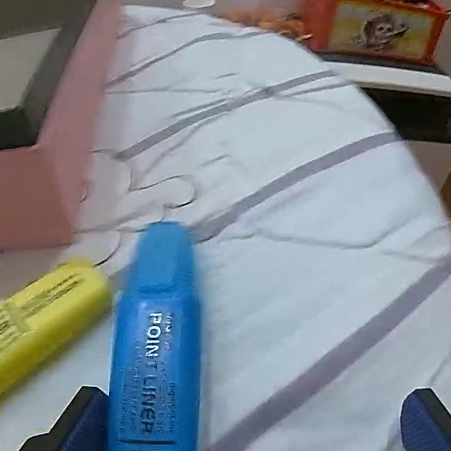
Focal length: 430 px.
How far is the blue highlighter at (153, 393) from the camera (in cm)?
11.7
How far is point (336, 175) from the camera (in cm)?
17.9
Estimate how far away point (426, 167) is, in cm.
104.9
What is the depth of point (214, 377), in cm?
12.5
